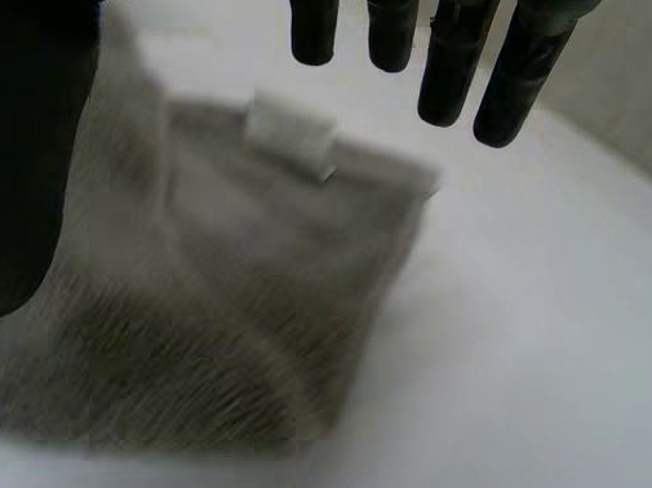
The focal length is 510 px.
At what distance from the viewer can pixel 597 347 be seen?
1.076ft

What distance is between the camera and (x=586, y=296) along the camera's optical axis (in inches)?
14.50

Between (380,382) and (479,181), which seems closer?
(380,382)

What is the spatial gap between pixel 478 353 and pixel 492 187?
196 mm

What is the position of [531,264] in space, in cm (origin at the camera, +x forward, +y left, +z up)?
(37.4, -14.6, -1.4)

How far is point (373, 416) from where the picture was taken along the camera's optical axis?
236mm

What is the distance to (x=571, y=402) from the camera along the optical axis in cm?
28.5

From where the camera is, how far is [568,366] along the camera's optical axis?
306 mm

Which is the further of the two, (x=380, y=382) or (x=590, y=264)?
(x=590, y=264)

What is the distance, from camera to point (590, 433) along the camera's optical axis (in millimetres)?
272

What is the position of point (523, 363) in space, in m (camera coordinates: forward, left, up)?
(0.295, -0.112, -0.068)

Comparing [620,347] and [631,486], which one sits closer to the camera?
[631,486]

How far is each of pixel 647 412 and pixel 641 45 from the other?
455mm

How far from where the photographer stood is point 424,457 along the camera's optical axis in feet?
0.751

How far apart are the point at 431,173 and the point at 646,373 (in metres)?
0.203

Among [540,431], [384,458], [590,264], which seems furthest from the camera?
[590,264]

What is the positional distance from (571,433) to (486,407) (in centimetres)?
4.8

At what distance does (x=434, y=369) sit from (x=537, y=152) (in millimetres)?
350

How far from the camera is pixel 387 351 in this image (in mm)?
267

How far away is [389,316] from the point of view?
0.935ft

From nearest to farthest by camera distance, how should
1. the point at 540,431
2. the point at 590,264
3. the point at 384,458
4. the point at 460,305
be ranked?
the point at 384,458
the point at 540,431
the point at 460,305
the point at 590,264

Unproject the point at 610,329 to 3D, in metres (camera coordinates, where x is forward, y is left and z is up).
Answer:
(0.347, -0.187, -0.057)

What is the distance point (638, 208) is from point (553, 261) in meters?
0.197
